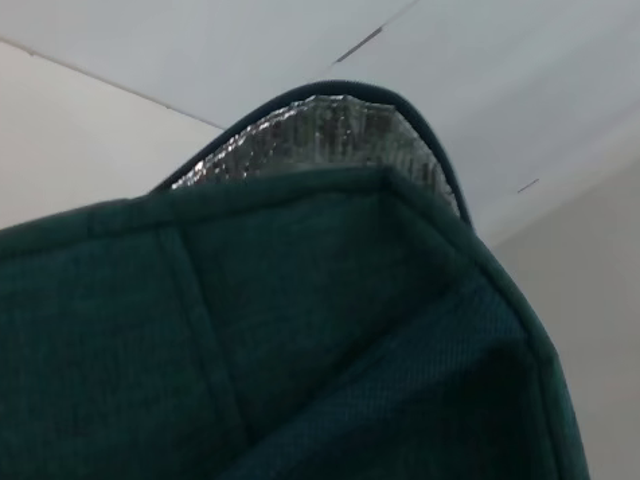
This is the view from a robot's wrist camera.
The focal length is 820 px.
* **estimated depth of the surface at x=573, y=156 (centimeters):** 124
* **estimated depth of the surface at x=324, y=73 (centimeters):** 65
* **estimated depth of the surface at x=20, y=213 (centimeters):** 38
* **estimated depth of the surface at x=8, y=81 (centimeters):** 44
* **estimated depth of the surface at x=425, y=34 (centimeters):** 66
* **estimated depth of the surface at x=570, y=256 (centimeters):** 152
